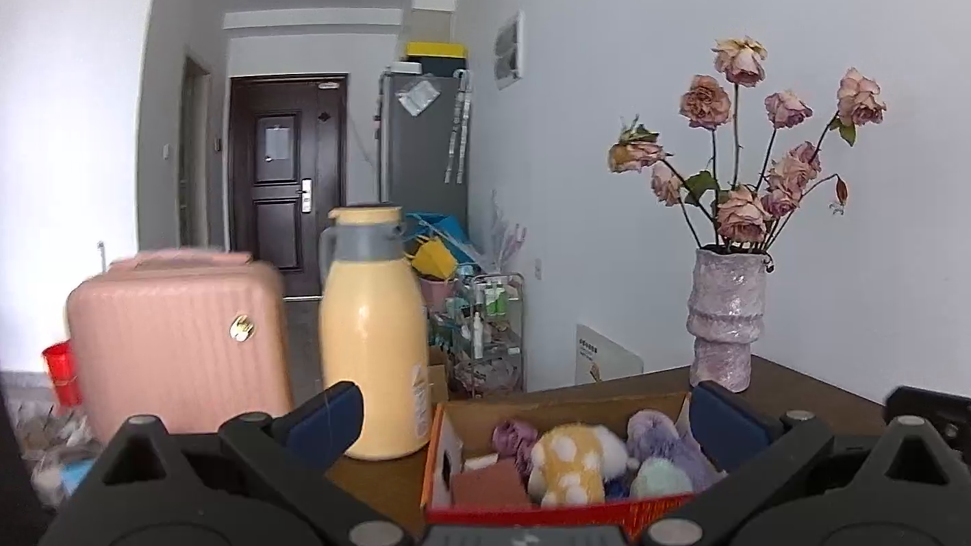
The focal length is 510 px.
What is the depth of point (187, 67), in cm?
294.7
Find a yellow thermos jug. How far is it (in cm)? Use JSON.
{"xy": [373, 328], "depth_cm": 58.1}
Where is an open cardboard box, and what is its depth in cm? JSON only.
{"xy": [462, 438], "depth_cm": 62.0}
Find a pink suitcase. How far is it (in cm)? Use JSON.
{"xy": [179, 336], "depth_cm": 49.4}
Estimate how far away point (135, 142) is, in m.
2.06
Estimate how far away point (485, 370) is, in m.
2.35
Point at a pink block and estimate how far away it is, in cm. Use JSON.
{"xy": [487, 486], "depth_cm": 48.3}
